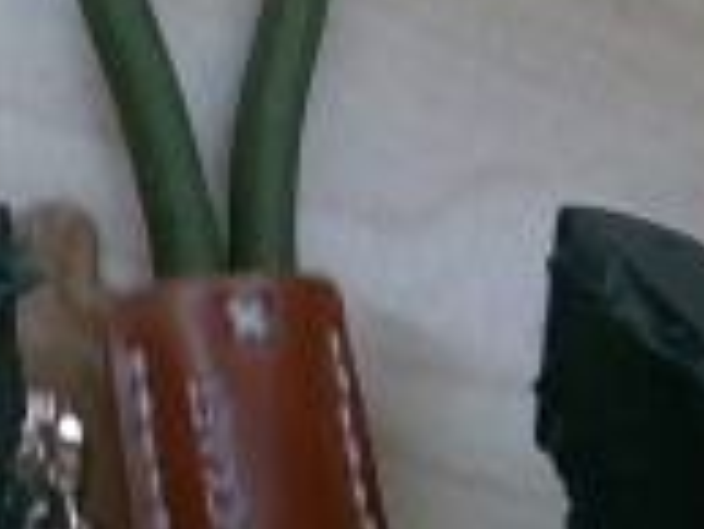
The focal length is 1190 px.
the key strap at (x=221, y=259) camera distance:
124 millimetres
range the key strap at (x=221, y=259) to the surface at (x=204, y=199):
7 millimetres
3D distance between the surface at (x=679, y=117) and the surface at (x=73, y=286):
74 millimetres
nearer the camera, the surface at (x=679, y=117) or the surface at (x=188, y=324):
the surface at (x=188, y=324)
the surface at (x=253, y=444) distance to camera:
109 millimetres
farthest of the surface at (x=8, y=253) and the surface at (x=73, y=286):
the surface at (x=73, y=286)
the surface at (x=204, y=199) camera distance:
124 millimetres
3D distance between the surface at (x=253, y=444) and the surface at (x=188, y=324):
13 millimetres
